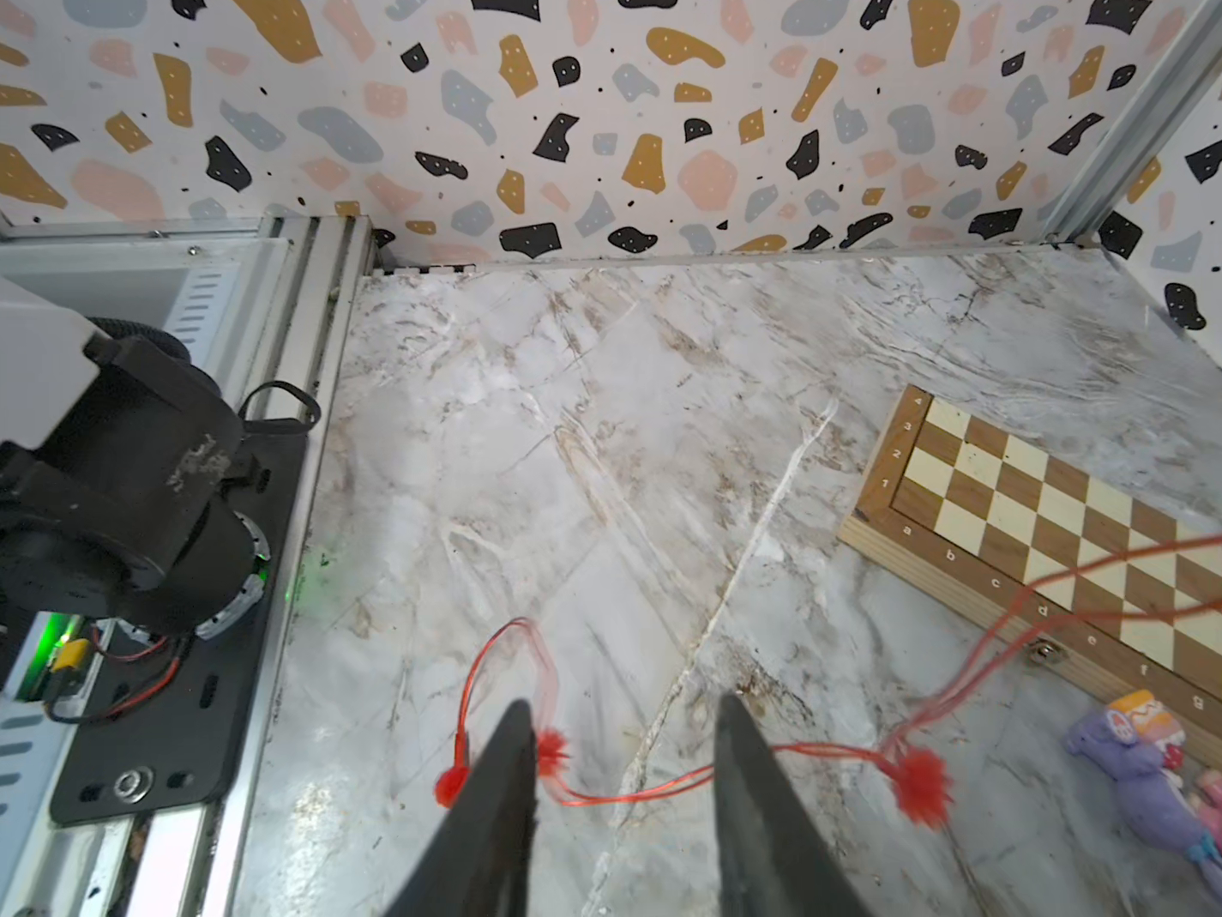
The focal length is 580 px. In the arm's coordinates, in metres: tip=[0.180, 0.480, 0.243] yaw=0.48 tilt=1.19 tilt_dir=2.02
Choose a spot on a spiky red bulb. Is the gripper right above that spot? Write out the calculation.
Spiky red bulb: at (921, 779)
Where the gripper would land: (585, 868)
Error right in the picture ~ 0.167 m
Error up in the picture ~ 0.037 m
Picture right, in the arm's axes = (cos(yaw), sin(yaw)) = (cos(0.48), sin(0.48)) = (0.887, 0.462)
Picture up, in the arm's axes = (-sin(yaw), cos(yaw)) = (-0.462, 0.887)
Move = error right * picture right + error up * picture up = 0.167 * (0.887, 0.462) + 0.037 * (-0.462, 0.887) = (0.131, 0.110) m
Goal = tip + move = (0.180, 0.480) + (0.131, 0.110) = (0.311, 0.590) m
Length of the move = sqrt(0.131**2 + 0.110**2) = 0.171 m
Lined up (within 0.02 m)? 0.171 >= 0.02, so no
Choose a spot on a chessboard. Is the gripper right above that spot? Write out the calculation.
Chessboard: at (978, 515)
Where the gripper would land: (585, 868)
Error right in the picture ~ 0.226 m
Error up in the picture ~ 0.161 m
Picture right, in the arm's axes = (cos(yaw), sin(yaw)) = (cos(0.48), sin(0.48)) = (0.887, 0.462)
Picture up, in the arm's axes = (-sin(yaw), cos(yaw)) = (-0.462, 0.887)
Move = error right * picture right + error up * picture up = 0.226 * (0.887, 0.462) + 0.161 * (-0.462, 0.887) = (0.126, 0.247) m
Goal = tip + move = (0.180, 0.480) + (0.126, 0.247) = (0.306, 0.727) m
Length of the move = sqrt(0.126**2 + 0.247**2) = 0.277 m
Lined up (within 0.02 m)? 0.277 >= 0.02, so no
